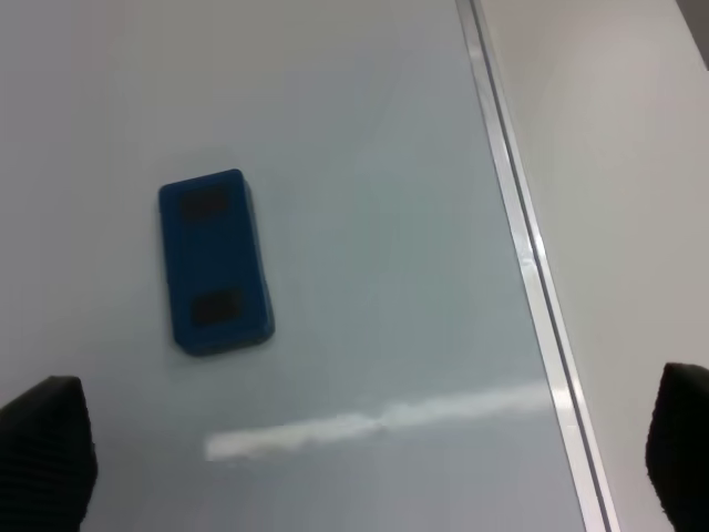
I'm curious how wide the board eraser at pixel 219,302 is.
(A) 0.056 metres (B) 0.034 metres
A
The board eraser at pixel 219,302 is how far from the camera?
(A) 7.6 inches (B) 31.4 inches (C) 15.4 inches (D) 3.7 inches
C
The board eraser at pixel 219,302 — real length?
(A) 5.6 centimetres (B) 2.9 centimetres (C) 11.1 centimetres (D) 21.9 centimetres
C
